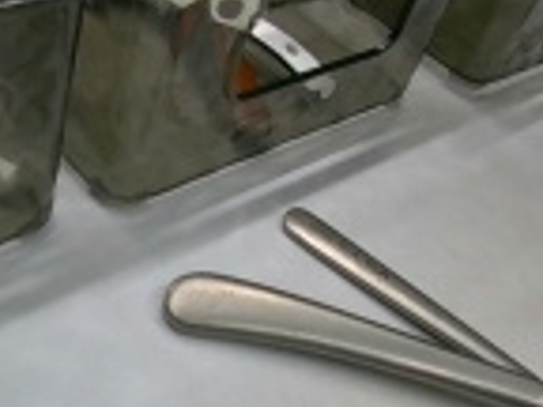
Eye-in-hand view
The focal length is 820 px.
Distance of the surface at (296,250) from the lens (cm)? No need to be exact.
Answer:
26cm.
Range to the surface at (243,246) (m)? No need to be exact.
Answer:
0.25m.
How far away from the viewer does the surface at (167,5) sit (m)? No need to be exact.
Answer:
0.20m.
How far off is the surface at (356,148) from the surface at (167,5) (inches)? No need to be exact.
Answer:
5in.
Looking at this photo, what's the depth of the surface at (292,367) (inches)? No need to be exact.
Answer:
9in.
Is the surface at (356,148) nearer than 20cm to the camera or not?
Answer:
No.
